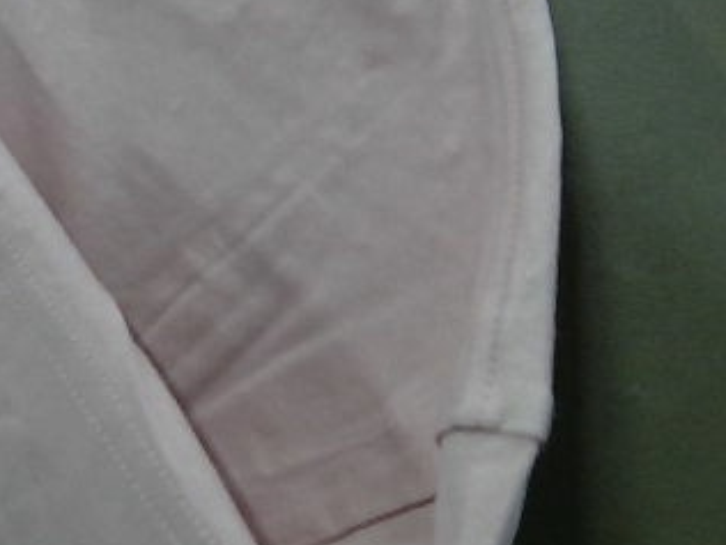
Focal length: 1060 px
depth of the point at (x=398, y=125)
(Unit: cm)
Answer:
About 21.4 centimetres from the camera.
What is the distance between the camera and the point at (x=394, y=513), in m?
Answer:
The camera is 0.211 metres from the point at (x=394, y=513).
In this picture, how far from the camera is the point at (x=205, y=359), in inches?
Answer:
Approximately 8.6 inches.
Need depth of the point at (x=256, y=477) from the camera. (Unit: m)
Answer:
About 0.216 metres.
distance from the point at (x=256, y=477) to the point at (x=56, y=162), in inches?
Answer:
Around 3.1 inches.
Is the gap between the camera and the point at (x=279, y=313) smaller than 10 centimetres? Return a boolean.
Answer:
false
